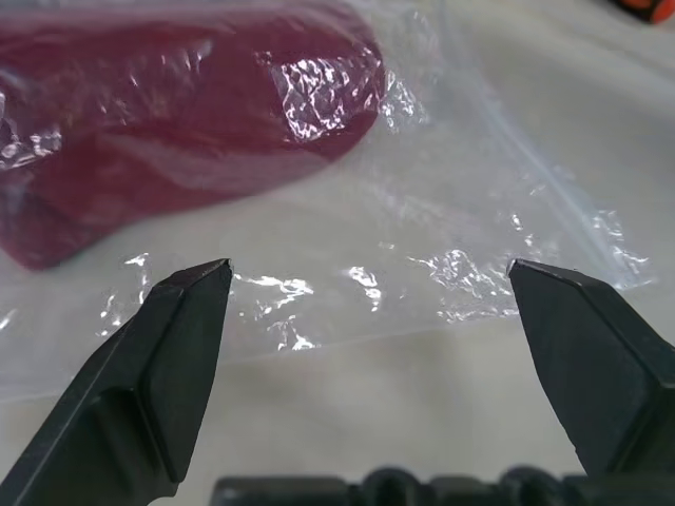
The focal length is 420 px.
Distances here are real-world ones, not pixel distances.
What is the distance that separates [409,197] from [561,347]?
8.1cm

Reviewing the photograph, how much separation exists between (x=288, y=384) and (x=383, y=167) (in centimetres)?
9.2

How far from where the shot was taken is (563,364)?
0.256 feet

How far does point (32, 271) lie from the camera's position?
0.115 metres

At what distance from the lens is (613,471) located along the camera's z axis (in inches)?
2.56

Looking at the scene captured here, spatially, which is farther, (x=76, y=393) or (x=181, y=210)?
(x=181, y=210)

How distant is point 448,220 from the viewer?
0.473ft

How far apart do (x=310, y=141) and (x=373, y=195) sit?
0.029 m

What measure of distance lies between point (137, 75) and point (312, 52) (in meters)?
0.059

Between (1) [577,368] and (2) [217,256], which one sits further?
(2) [217,256]

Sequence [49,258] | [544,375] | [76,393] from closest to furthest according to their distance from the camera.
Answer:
[76,393] < [544,375] < [49,258]

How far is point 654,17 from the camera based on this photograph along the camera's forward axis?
1.014 ft

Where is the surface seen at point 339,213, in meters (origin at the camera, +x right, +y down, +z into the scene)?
(0.001, -0.014, 0.146)

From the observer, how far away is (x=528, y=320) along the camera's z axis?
0.303 feet

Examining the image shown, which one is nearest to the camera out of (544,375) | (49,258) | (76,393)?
(76,393)

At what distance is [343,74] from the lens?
14.9cm

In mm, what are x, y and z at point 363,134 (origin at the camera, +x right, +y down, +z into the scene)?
(10, -46, 160)

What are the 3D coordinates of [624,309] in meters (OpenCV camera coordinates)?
(0.049, 0.009, 0.070)

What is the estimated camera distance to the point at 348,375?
0.364 ft

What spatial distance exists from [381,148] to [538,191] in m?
0.062

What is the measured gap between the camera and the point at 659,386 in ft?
0.187

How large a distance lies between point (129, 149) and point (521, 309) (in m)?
0.113
